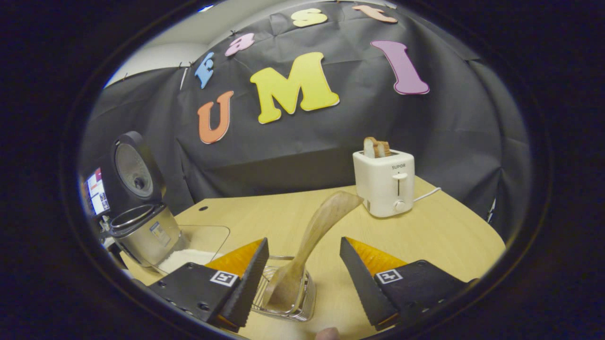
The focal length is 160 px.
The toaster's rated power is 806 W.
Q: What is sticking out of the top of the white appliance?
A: slices of bread
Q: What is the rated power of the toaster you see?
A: 806 W
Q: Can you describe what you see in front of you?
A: A wooden table holds a rice cooker with its lid open, a white toaster with bread in it and a wooden spatula in a wire holder, with colourful letters on a black curtain behind.
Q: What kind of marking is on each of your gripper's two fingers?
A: a black and white square tag
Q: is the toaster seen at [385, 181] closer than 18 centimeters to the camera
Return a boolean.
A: False
